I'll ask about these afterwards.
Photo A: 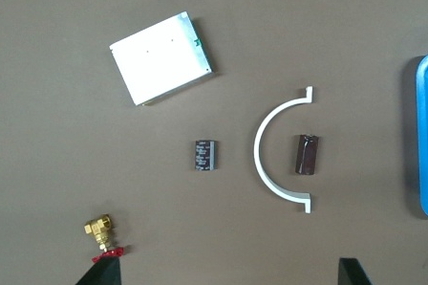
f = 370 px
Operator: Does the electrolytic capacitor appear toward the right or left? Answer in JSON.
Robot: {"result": "right"}
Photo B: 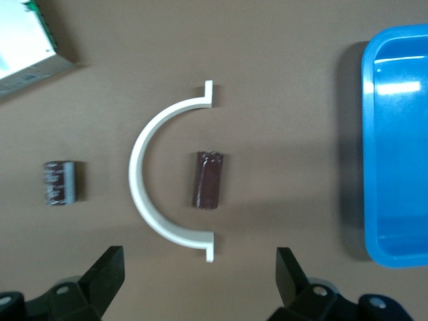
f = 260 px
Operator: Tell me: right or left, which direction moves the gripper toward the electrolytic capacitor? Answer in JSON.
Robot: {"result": "left"}
